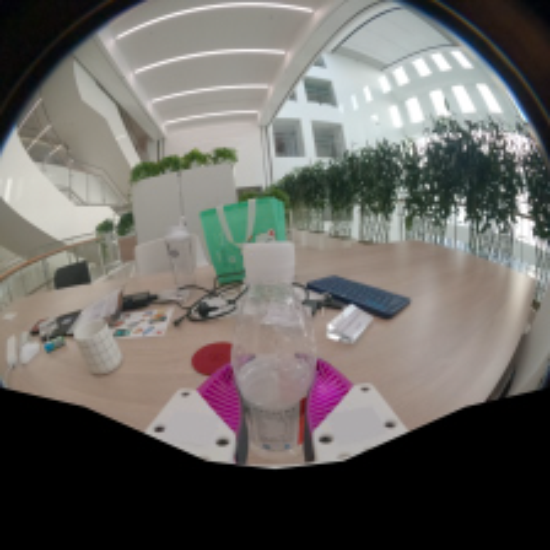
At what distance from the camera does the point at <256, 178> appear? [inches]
248.0 in.
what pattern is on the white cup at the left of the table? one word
Grid
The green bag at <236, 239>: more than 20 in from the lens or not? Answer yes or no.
Yes.
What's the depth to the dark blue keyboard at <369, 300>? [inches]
17.8 in.
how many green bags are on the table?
There is one green bag on the table.
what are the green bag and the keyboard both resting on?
They are both on the wooden table.
